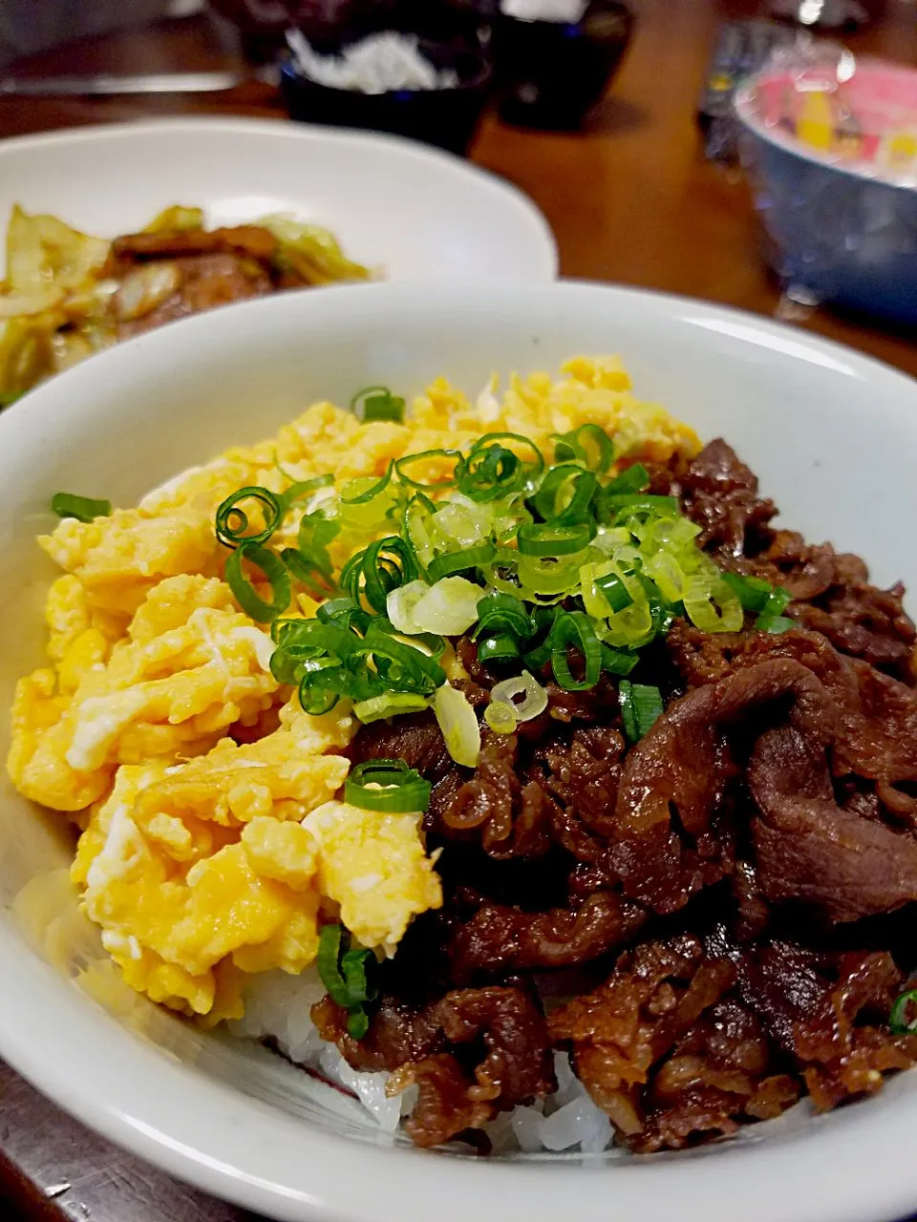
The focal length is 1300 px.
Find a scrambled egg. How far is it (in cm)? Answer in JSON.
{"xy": [218, 710], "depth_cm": 22.3}
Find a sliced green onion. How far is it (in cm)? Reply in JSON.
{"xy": [346, 977], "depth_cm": 20.4}
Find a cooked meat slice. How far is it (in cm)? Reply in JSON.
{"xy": [699, 779], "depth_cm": 20.7}
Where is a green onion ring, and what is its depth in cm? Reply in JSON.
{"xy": [392, 787], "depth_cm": 20.9}
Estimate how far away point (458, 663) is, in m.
0.227
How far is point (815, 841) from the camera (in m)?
0.200
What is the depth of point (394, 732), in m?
0.218
